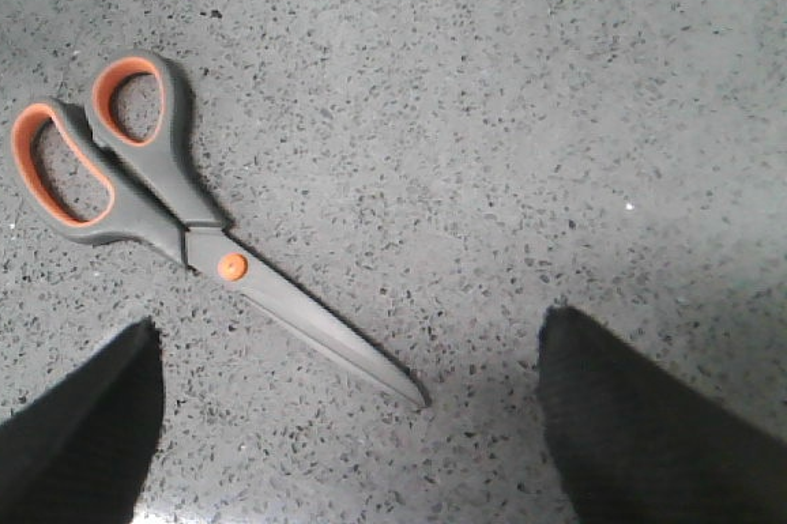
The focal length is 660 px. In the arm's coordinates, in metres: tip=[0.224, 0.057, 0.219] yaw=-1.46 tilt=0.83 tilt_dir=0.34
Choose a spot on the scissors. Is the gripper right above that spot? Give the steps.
Scissors: pixel (158, 207)
Where the gripper would land: (444, 421)
Offset right in the picture ≈ -0.099 m
Offset up in the picture ≈ 0.080 m
Picture right, in the arm's axes = (cos(yaw), sin(yaw)) = (cos(-1.46), sin(-1.46)) = (0.111, -0.994)
Picture up, in the arm's axes = (-sin(yaw), cos(yaw)) = (0.994, 0.111)
Move = offset right * picture right + offset up * picture up = -0.099 * (0.111, -0.994) + 0.080 * (0.994, 0.111) = (0.069, 0.107) m
Target = tip + move = (0.224, 0.057) + (0.069, 0.107) = (0.293, 0.164) m
Distance to move = sqrt(0.069^2 + 0.107^2) = 0.127 m
Lined up (within 0.02 m)? 0.127 >= 0.02, so no
